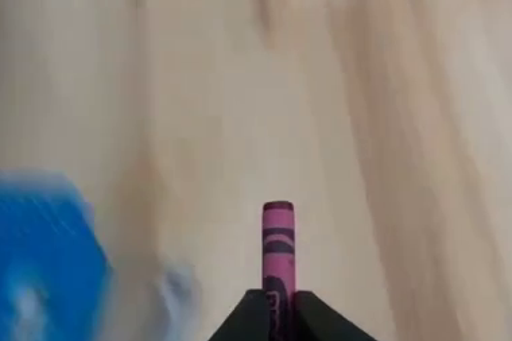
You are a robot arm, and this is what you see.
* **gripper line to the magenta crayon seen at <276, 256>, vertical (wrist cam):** up 0.6 in
